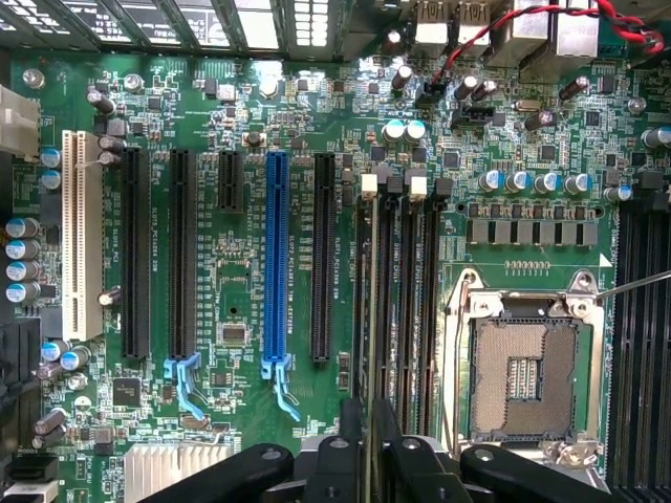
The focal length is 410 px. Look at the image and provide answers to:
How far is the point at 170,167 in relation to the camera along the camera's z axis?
0.578 ft

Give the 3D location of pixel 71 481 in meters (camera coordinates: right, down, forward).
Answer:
(-0.120, 0.103, 0.187)

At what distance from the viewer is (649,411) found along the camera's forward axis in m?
0.198

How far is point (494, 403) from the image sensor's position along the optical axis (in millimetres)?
194

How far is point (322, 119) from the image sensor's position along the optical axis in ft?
0.613

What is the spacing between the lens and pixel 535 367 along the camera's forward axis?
7.70 inches

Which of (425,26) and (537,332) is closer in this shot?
(425,26)

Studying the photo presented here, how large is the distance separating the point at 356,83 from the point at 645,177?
0.141m

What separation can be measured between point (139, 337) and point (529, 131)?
0.657ft

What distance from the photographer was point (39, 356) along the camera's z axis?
0.181m

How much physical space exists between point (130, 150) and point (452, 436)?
19.3 centimetres

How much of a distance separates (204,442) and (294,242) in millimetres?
101

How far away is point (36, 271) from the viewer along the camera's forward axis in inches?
7.07

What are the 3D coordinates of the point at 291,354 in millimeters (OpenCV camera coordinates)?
(-20, 45, 190)

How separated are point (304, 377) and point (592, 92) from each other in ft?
0.626

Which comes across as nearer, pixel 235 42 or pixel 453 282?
pixel 235 42

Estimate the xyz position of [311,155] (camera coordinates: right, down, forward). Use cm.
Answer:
(-1.0, -4.6, 18.7)

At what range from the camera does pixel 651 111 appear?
0.195 m

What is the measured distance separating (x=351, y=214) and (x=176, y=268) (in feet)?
0.267

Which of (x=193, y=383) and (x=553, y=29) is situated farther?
(x=193, y=383)

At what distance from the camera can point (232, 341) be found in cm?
18.8
